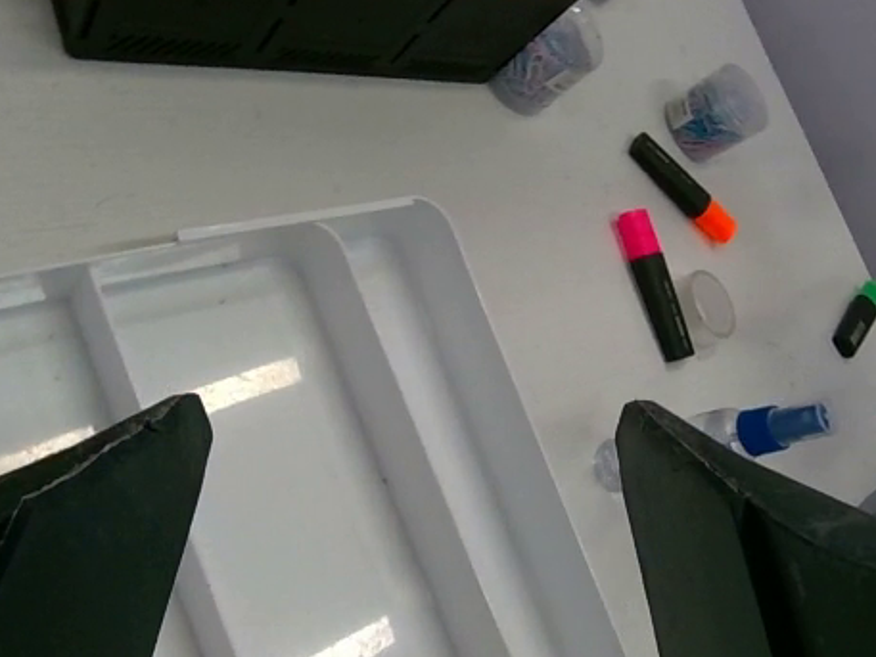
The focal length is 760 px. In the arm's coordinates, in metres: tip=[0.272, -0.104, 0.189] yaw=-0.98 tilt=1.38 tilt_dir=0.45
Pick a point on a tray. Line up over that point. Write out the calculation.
Tray: at (388, 615)
Spot straight below the gripper: (152, 540)
Gap right in the image ≈ 0.103 m
Gap up in the image ≈ -0.021 m
Image right, in the arm's axes = (cos(yaw), sin(yaw)) = (cos(-0.98), sin(-0.98)) = (0.557, -0.830)
Image up, in the arm's axes = (-sin(yaw), cos(yaw)) = (0.830, 0.557)
Move = gap right · image right + gap up · image up = 0.103 · (0.557, -0.830) + (-0.021) · (0.830, 0.557) = (0.040, -0.097) m
New position = tip + move = (0.272, -0.104) + (0.040, -0.097) = (0.312, -0.201) m
Distance to move = √(0.040² + (-0.097)²) = 0.105 m
Lined up before the move (within 0.02 m)? 0.105 ≥ 0.02, so no
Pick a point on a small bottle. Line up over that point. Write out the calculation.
Small bottle: at (763, 430)
Spot straight below the gripper: (152, 540)
Gap right in the image ≈ 0.244 m
Gap up in the image ≈ 0.062 m
Image right, in the arm's axes = (cos(yaw), sin(yaw)) = (cos(-0.98), sin(-0.98)) = (0.557, -0.830)
Image up, in the arm's axes = (-sin(yaw), cos(yaw)) = (0.830, 0.557)
Move = gap right · image right + gap up · image up = 0.244 · (0.557, -0.830) + 0.062 · (0.830, 0.557) = (0.187, -0.168) m
New position = tip + move = (0.272, -0.104) + (0.187, -0.168) = (0.459, -0.272) m
Distance to move = √(0.187² + (-0.168)²) = 0.251 m
Lined up before the move (within 0.02 m)? 0.251 ≥ 0.02, so no
